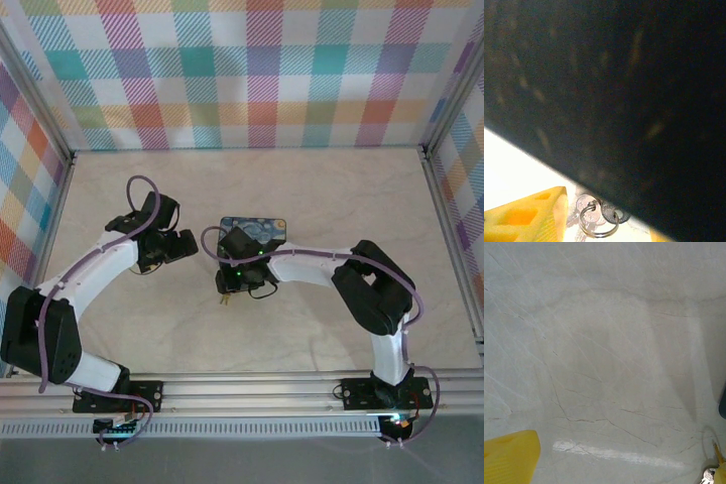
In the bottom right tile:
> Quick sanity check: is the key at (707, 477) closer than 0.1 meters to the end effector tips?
No
